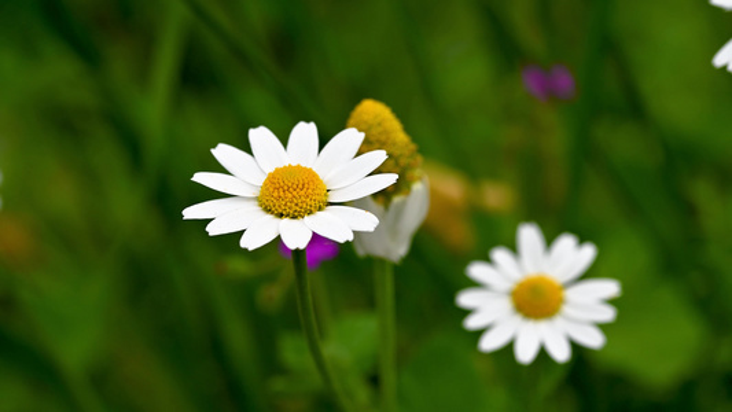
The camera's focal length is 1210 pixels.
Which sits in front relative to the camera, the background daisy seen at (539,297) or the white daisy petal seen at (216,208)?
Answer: white daisy petal
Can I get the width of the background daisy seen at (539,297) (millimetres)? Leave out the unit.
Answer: 22
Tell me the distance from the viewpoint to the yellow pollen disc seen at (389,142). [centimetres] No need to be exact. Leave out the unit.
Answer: 14
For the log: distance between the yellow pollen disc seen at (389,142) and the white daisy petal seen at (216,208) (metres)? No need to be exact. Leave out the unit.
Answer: 0.02
